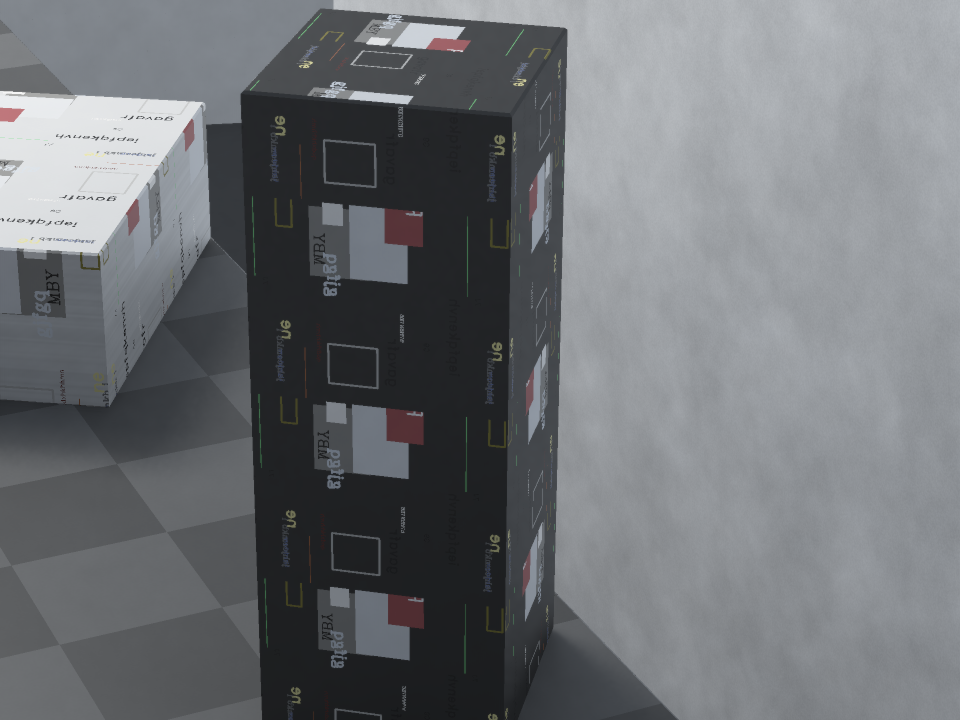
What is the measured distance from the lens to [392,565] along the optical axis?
0.716 metres

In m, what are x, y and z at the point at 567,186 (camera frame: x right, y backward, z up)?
(0.042, -1.223, 0.083)

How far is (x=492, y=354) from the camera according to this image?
68.0 centimetres

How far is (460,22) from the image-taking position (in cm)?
71.7

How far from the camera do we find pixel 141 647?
0.788 m

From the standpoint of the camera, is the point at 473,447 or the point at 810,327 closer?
the point at 473,447

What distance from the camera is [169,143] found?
1009 millimetres

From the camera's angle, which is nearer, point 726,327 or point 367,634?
point 367,634

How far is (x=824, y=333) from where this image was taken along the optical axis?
40.57 inches

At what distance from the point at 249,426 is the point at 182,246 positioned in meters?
0.133

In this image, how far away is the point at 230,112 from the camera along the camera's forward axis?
3.667 meters

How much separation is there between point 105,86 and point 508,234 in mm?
3026

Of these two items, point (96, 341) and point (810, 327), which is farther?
point (810, 327)

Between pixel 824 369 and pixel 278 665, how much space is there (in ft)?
1.203

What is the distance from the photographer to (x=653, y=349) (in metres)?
1.171

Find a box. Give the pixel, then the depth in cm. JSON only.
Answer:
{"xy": [405, 362], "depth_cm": 68.7}

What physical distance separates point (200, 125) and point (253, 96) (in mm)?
389

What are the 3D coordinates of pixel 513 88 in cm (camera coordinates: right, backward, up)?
(0.9, -66.8, 7.1)
